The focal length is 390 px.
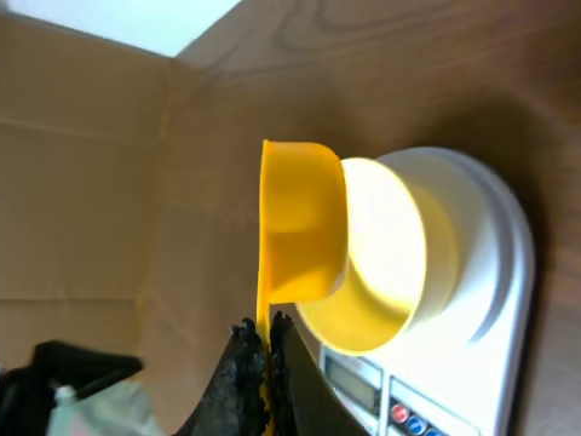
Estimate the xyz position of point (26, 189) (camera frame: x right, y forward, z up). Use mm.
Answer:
(-567, 788, 61)

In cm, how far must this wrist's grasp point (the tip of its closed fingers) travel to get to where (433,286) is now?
14.2

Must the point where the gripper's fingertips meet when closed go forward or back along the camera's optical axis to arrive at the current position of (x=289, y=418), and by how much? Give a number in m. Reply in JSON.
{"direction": "back", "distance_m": 0.033}

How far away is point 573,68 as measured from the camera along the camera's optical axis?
23.2 centimetres

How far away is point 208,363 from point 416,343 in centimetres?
42.0

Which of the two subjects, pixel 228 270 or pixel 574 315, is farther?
pixel 228 270

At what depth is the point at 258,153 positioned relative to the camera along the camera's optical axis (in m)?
0.522

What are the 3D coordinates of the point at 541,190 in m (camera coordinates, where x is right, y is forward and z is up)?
(0.144, 0.239, 0.016)

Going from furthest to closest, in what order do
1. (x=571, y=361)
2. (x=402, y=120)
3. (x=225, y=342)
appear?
(x=225, y=342) > (x=402, y=120) > (x=571, y=361)

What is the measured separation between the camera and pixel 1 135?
0.754 metres

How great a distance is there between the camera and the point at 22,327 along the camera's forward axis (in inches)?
32.09

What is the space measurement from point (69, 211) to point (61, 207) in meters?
0.019

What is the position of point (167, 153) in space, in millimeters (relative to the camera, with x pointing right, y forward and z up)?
(-285, 886, 150)

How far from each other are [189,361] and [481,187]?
0.578 metres

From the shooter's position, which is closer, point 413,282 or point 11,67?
point 413,282

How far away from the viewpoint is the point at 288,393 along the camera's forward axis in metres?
0.066

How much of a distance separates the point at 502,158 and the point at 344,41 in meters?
0.212

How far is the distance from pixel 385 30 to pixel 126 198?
0.740m

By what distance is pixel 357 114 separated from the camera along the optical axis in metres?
0.373

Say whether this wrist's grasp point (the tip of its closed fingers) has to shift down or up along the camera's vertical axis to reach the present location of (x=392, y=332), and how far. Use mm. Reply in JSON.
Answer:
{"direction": "down", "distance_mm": 35}

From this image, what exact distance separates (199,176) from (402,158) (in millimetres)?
496

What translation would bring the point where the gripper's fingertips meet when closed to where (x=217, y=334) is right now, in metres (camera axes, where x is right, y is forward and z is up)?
(-0.101, 0.487, -0.141)

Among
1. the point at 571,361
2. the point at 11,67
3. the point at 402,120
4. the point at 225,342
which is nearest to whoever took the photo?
the point at 571,361

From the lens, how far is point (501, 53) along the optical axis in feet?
0.872

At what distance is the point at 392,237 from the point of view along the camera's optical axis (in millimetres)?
271

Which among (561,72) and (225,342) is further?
(225,342)

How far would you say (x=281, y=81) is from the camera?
49.2 centimetres
